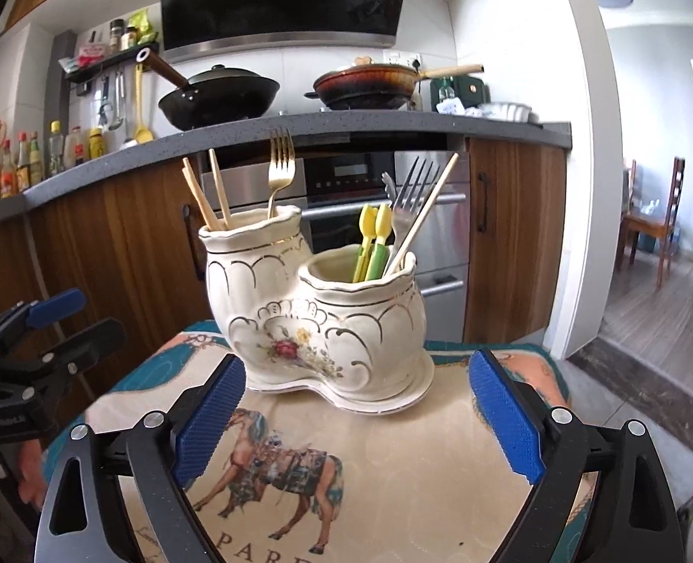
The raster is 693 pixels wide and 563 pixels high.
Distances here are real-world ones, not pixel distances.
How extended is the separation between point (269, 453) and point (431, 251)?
592 millimetres

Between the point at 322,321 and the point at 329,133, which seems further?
the point at 329,133

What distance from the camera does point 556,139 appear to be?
2.182 feet

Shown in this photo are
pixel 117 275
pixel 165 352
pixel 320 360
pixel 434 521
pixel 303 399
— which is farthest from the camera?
pixel 117 275

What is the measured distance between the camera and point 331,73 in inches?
27.13

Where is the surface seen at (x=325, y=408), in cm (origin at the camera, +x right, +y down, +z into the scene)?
(-1.8, 10.4, 23.3)

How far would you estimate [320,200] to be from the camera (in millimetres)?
579

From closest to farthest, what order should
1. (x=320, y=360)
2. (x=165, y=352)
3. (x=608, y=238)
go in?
1. (x=320, y=360)
2. (x=165, y=352)
3. (x=608, y=238)

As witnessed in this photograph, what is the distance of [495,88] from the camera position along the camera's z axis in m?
0.919

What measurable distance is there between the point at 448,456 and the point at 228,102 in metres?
0.821

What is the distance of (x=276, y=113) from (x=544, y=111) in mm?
959

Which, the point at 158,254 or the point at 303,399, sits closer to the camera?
the point at 303,399

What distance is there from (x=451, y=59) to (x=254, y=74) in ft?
3.172

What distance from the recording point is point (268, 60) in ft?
2.900

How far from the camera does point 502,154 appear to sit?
2.152 feet

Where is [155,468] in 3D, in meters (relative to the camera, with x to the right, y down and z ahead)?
(-0.045, 0.044, 0.050)

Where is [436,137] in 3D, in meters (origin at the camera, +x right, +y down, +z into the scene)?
(0.226, -0.364, 0.681)

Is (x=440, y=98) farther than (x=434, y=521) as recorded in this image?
Yes

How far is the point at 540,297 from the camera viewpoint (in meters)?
0.887

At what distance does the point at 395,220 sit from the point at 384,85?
2.215 ft

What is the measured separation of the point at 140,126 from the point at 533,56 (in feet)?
4.674

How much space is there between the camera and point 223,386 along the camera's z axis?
9.4 centimetres

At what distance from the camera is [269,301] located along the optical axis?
0.663 feet
